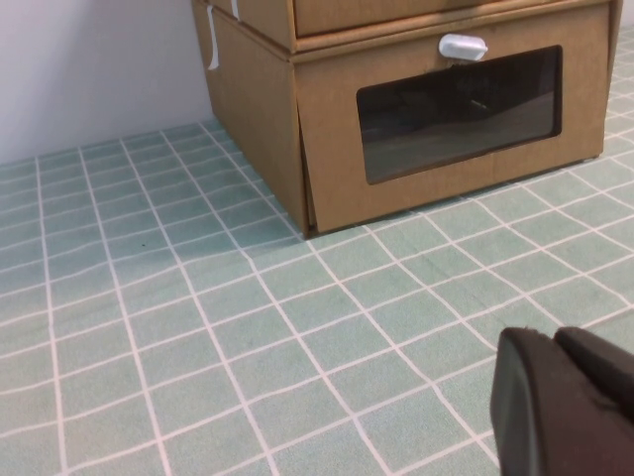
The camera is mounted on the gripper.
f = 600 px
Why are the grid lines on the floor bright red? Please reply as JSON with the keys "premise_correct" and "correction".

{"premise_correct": false, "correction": "The grid lines on the floor are whitish, not bright red."}

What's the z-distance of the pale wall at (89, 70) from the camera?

26.1 inches

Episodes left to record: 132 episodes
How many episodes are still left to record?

132 episodes

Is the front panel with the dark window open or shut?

It looks shut.

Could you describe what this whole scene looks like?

A brown, cardboard-like box resembling a toy oven or cabinet stands on a pale green surface marked with a grid of light lines. A pale wall is behind it on the left. Dark, rounded gripper parts poke into the lower right corner.

